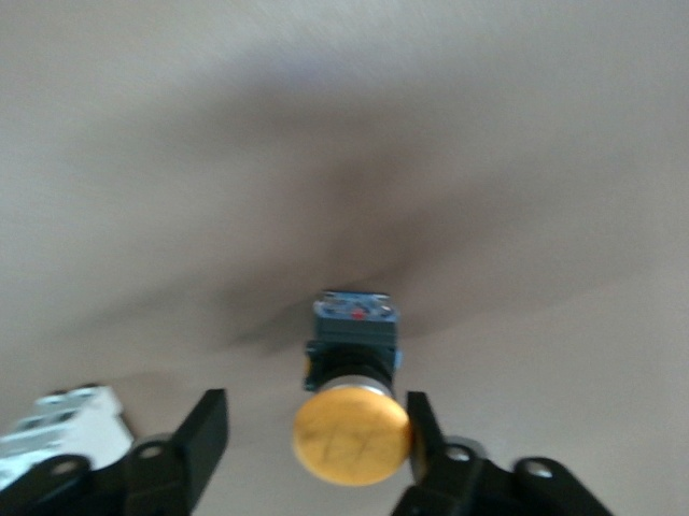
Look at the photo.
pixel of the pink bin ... Not in this picture
greater camera distance (pixel <539, 360>, pixel <351, 208>) ... Pixel <539, 360>
yellow button position in the image ... <351, 434>
